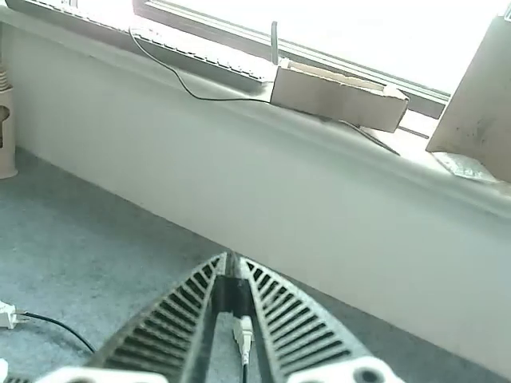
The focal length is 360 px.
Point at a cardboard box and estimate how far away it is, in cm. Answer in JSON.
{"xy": [335, 95], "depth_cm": 45.9}
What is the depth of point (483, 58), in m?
0.415
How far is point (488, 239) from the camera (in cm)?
47.0
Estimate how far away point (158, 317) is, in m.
0.090
